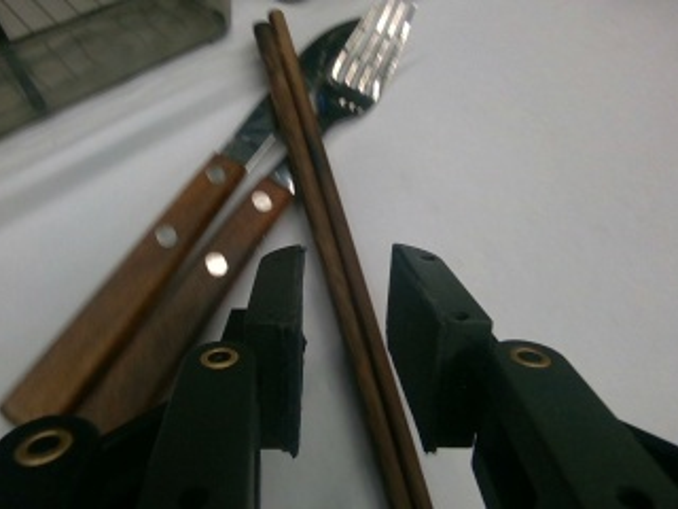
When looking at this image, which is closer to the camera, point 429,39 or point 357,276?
point 357,276

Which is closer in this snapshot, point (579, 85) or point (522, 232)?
point (522, 232)

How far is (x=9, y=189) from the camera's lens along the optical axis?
14.4cm

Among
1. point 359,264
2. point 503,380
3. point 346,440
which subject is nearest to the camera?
point 503,380

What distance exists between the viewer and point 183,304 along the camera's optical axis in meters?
0.129

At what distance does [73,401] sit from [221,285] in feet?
0.160

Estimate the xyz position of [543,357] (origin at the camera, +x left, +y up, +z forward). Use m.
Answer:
(-0.032, -0.016, 0.074)

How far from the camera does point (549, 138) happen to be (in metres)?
0.206

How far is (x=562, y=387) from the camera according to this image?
0.067 metres

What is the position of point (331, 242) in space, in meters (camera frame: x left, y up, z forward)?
(0.003, 0.004, 0.153)

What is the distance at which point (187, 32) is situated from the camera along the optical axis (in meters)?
0.178

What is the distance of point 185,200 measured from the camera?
0.144 m

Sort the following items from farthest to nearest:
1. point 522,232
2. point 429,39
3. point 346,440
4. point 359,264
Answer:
point 429,39 > point 522,232 > point 359,264 > point 346,440

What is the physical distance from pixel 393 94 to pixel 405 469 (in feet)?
0.484

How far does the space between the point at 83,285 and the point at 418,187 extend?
0.400 ft

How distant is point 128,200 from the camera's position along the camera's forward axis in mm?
151

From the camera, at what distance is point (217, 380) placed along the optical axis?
0.064 meters

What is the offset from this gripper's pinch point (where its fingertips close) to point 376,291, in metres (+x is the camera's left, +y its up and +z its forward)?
(-0.011, -0.005, 0.040)

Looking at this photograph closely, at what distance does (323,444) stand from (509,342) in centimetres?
7.2

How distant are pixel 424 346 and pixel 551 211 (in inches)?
5.10

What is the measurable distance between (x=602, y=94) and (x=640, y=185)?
0.053 meters

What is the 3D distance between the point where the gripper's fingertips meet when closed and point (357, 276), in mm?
35

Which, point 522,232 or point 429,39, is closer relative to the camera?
point 522,232

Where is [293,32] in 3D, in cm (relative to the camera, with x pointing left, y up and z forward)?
(2.1, 10.0, 20.6)

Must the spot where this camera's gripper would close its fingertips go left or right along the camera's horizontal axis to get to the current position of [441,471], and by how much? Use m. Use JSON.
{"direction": "right", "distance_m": 0.026}

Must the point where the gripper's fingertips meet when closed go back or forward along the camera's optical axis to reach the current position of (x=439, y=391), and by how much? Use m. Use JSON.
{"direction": "back", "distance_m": 0.036}

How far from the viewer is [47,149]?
6.07 inches
